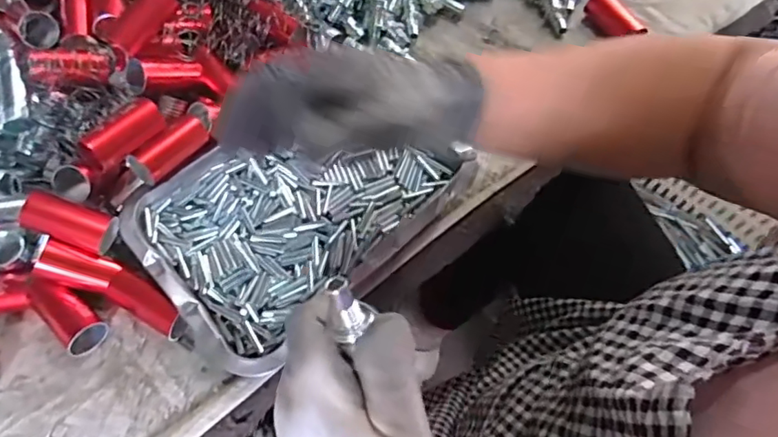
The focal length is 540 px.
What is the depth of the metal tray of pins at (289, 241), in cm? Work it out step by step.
Opposite edges: (225, 371), (461, 151)
Physical span ≈ 26.1 cm
Span in pixels = √((461 − 225)² + (371 − 151)²) = 323 px
Depth = focal length × physical span / span in pixels = 540 × 26.1 / 323 = 43.6 cm
